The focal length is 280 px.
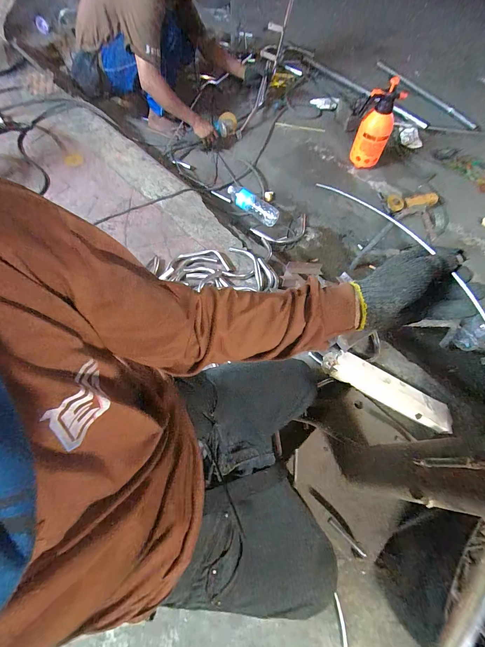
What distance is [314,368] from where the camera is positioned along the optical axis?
80.8cm

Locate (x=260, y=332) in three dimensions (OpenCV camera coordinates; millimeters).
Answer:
(21, 11, 334)

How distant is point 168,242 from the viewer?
1017 mm

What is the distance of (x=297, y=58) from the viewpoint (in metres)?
1.730

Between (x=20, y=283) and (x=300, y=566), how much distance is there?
1.934 ft

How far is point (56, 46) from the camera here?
158.5cm

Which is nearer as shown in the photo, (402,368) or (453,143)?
(402,368)

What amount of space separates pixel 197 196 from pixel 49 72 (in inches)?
40.95

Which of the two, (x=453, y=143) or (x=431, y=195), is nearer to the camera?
(x=431, y=195)

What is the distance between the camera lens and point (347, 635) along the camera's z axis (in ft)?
1.789

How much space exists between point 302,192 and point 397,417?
105.8cm

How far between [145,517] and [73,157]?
1296mm

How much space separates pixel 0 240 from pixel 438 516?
0.836 m

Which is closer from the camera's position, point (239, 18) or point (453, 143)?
point (453, 143)

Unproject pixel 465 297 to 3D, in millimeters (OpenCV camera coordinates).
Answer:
(262, -31, 329)

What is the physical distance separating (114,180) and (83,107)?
51.4cm

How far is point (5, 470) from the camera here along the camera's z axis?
129mm

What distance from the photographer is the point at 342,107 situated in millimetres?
1523

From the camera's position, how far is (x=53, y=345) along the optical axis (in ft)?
0.625

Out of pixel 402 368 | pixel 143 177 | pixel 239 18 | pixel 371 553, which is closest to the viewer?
pixel 371 553

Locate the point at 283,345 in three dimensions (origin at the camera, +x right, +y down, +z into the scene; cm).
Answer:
(5.2, 2.7, 35.5)

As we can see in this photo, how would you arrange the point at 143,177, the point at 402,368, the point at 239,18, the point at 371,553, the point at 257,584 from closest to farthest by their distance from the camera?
the point at 257,584 < the point at 371,553 < the point at 402,368 < the point at 143,177 < the point at 239,18

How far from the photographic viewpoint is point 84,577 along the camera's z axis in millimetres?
232
